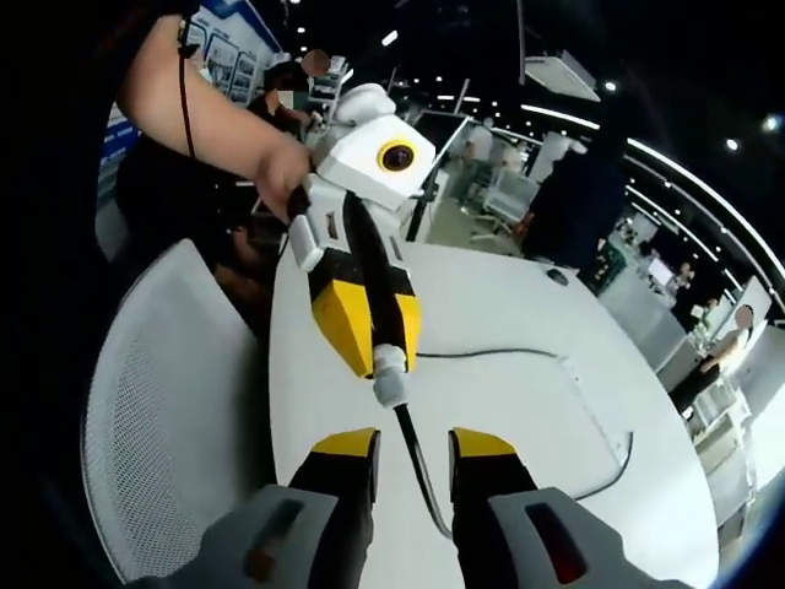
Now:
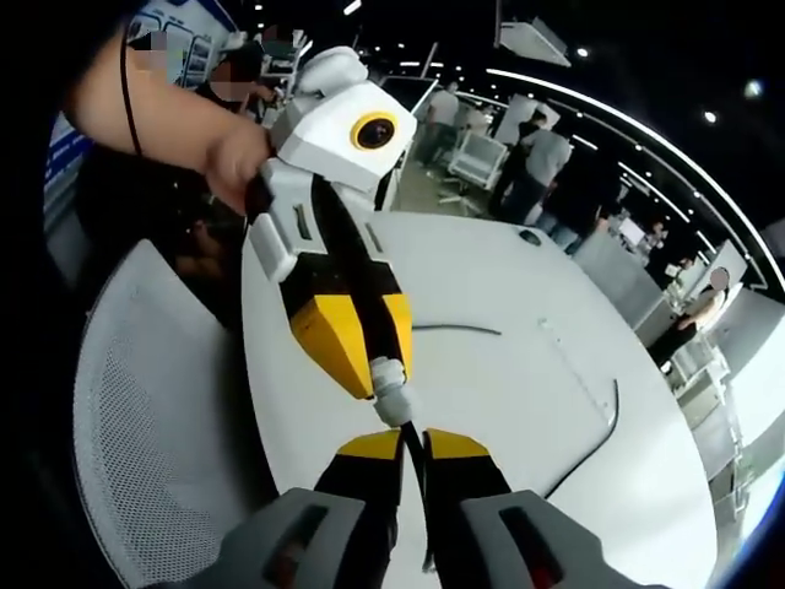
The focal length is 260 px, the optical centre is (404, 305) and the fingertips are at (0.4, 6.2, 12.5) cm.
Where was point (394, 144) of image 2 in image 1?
[414, 169]
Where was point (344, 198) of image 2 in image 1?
[372, 213]
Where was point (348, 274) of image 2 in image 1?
[367, 272]
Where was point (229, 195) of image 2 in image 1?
[275, 202]
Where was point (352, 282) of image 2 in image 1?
[369, 278]
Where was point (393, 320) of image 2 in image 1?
[401, 315]
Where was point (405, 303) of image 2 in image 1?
[416, 304]
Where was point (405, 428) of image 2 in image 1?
[400, 411]
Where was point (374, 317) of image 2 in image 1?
[384, 309]
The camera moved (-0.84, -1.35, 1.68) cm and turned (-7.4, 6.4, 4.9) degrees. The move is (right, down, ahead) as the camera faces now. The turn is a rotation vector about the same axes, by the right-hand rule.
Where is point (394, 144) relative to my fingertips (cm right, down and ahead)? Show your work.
In image 1: (414, 169)
Lens distortion: too large to triangulate
Depth by eye ~ 13.9 cm
Right of the camera ~ -0.6 cm
Down from the camera ~ -10.0 cm
Offset = (right, down, depth) - fingertips = (-0.6, -10.0, 13.9) - (0.4, 6.2, 12.5) = (-1.0, -16.2, 1.4) cm
Between the fingers? no
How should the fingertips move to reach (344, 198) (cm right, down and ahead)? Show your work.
In image 1: (372, 213)
Lens distortion: too large to triangulate
Depth by eye ~ 15.6 cm
Right of the camera ~ -3.9 cm
Down from the camera ~ -7.0 cm
Offset = (right, down, depth) - fingertips = (-3.9, -7.0, 15.6) - (0.4, 6.2, 12.5) = (-4.3, -13.2, 3.1) cm
Between the fingers? no
